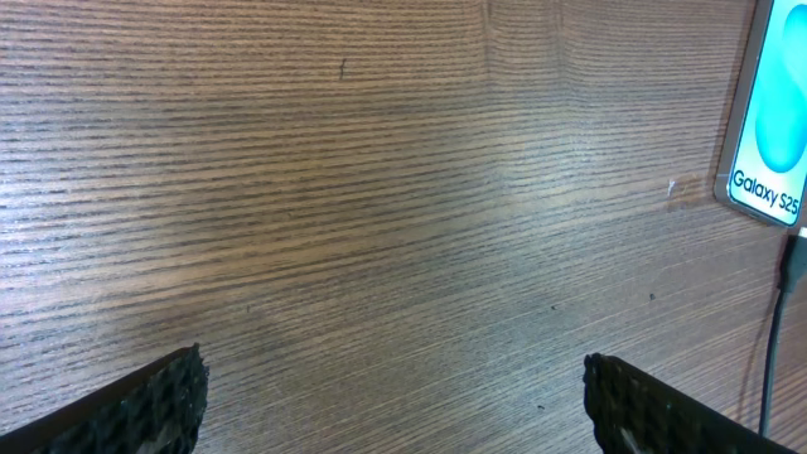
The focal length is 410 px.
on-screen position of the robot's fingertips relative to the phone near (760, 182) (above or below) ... below
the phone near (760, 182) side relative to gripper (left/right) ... right
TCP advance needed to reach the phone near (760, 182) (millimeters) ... 140
